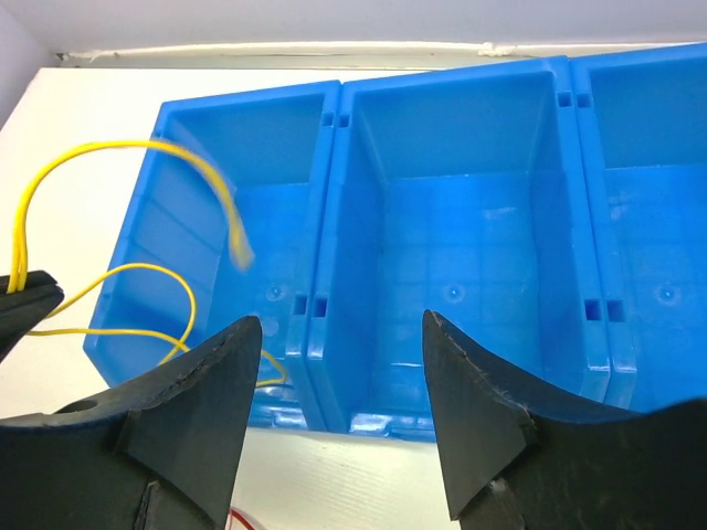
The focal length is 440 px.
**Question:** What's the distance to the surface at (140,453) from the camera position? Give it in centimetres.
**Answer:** 6.7 centimetres

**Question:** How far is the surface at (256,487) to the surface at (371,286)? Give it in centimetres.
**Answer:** 17.5 centimetres

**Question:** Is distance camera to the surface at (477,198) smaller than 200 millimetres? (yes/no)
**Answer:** no

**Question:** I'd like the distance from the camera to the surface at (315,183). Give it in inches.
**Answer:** 11.2 inches

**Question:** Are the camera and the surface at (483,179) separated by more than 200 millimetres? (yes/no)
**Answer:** yes

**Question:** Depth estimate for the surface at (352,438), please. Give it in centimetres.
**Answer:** 32.5 centimetres

